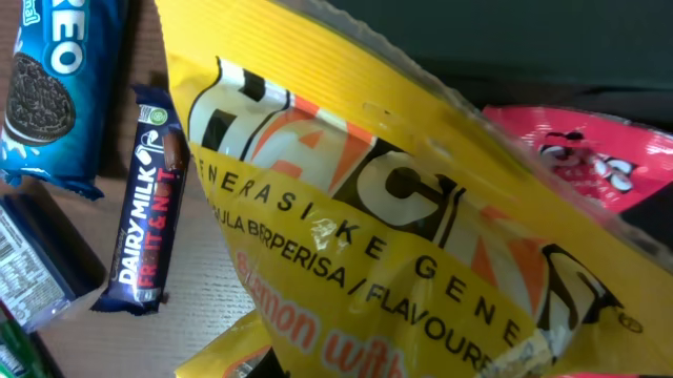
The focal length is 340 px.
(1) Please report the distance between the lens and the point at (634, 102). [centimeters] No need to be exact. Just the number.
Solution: 14
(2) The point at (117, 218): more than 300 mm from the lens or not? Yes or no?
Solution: No.
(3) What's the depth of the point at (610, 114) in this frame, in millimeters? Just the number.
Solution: 159
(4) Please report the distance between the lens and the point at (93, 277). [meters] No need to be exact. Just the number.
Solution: 0.22
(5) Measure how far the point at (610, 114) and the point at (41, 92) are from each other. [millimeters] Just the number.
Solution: 284
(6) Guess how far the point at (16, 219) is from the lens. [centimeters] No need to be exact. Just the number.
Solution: 20
